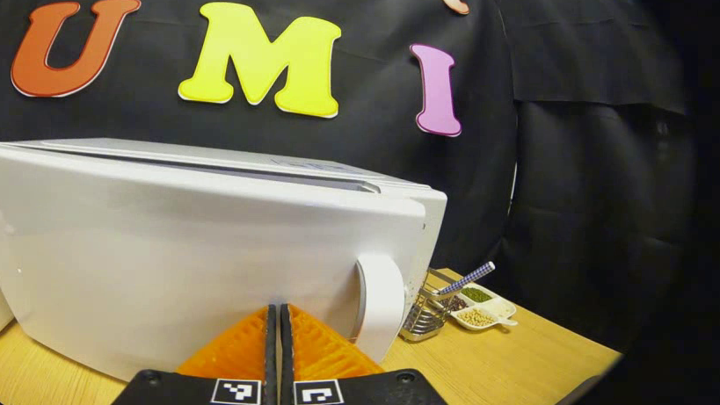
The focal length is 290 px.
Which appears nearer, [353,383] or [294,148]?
[353,383]

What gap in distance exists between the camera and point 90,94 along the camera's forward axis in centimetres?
32.3

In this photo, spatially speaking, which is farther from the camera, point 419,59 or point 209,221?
point 419,59

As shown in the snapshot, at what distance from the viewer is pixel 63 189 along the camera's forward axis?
8.6 centimetres

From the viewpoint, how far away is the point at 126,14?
0.309 meters

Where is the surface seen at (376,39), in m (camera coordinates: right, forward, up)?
(0.072, 0.625, 0.474)

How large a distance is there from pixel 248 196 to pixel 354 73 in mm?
594

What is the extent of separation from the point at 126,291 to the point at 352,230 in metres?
0.140

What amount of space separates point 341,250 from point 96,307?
0.163 metres

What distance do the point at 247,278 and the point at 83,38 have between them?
0.685 metres

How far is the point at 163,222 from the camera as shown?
0.378 feet

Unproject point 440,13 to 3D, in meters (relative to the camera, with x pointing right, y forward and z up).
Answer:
(0.324, 0.710, 0.682)

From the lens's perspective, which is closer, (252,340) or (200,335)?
(252,340)

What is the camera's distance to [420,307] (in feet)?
1.233

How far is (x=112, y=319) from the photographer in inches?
4.40

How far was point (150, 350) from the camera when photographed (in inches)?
4.98

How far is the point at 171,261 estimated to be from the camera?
0.396 feet

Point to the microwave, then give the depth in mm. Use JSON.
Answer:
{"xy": [185, 249], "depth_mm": 122}
